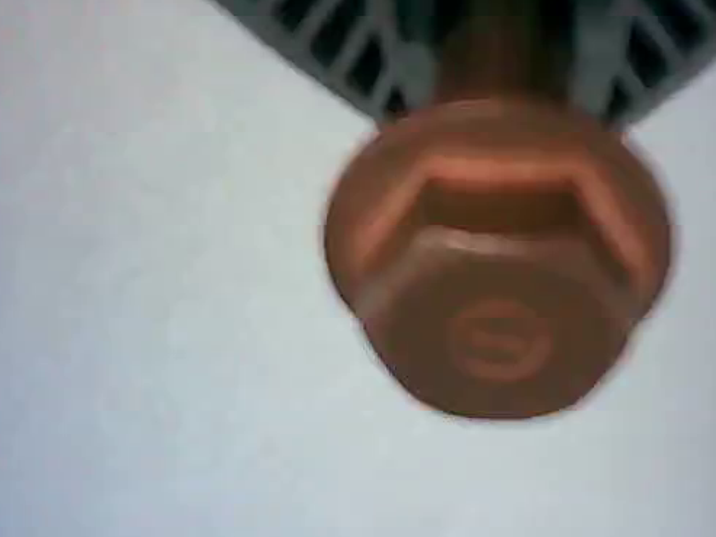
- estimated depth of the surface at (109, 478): 27.7 centimeters
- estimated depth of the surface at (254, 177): 28.0 centimeters
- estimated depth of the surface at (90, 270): 28.0 centimeters
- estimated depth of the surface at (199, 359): 27.8 centimeters
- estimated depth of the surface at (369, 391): 27.7 centimeters
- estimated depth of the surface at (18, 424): 27.9 centimeters
